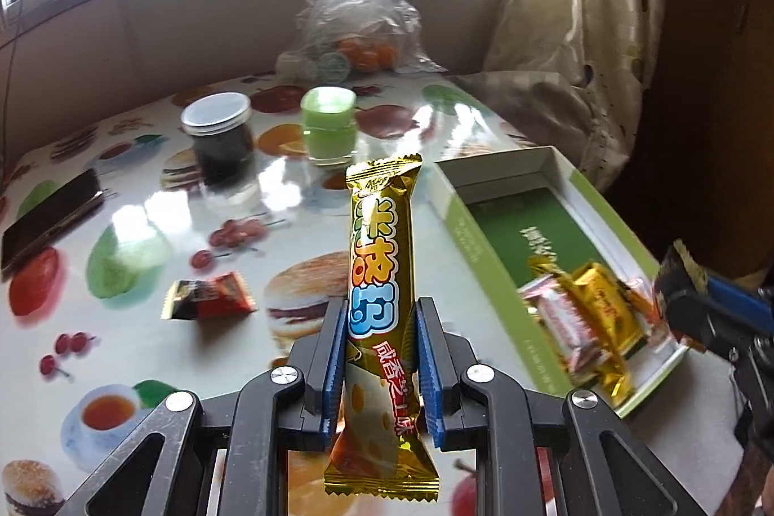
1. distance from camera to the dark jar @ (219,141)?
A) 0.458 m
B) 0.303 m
B
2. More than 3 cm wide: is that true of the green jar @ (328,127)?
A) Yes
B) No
A
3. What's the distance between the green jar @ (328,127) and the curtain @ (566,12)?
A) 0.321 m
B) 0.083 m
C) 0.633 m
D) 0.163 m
C
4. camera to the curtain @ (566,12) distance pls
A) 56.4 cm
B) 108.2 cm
A
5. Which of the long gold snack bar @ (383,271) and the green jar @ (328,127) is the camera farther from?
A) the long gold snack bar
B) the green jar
B
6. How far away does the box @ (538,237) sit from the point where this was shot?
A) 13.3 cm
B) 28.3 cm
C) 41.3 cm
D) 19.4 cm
B
